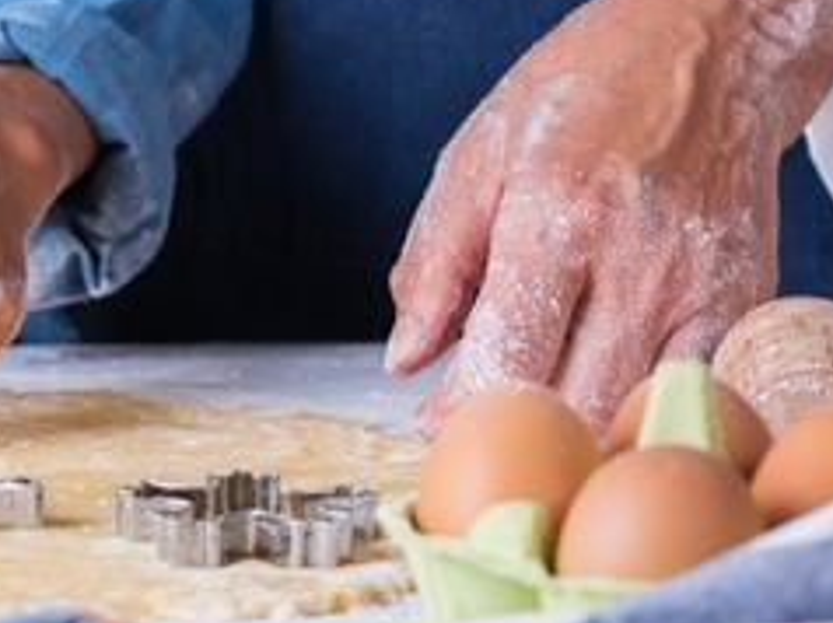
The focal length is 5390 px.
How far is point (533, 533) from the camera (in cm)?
141.1
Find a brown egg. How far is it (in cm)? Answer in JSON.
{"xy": [505, 460], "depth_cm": 142.4}
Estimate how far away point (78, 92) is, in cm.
202.6
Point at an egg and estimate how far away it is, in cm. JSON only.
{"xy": [656, 516], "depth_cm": 139.2}
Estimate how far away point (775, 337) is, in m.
1.755
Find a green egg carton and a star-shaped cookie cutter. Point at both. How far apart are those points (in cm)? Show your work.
Green egg carton: pixel (526, 526), depth ≈ 140.9 cm
Star-shaped cookie cutter: pixel (246, 519), depth ≈ 167.8 cm
Gap in the image plane ≈ 6.1 cm
Depth gap = 167.8 - 140.9 = 26.9 cm
Distance = sqrt(gap in the image plane^2 + depth gap^2) = sqrt(6.1^2 + 26.9^2) = 27.6 cm
